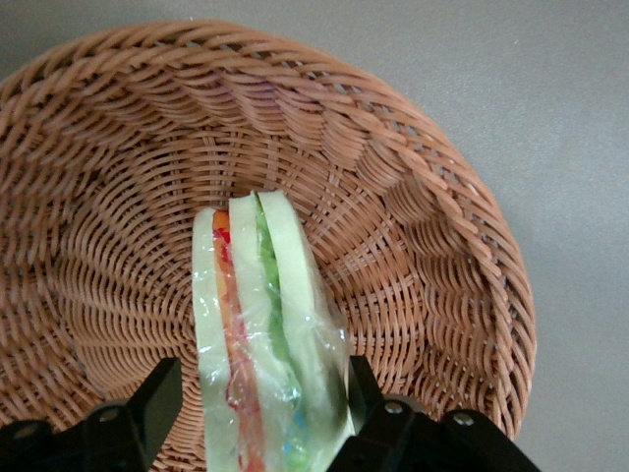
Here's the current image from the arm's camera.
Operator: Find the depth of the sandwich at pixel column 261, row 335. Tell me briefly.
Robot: 5.8 in, roughly.
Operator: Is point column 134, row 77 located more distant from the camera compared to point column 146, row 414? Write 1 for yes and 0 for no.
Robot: 1
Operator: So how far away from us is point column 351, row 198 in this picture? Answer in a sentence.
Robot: Its depth is about 7.5 in.
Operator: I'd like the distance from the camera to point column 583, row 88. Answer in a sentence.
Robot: Its depth is about 6.9 in.
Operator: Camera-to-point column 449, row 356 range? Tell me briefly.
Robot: 7.7 in from the camera.
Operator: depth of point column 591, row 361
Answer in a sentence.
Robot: The camera is 8.5 in from point column 591, row 361.
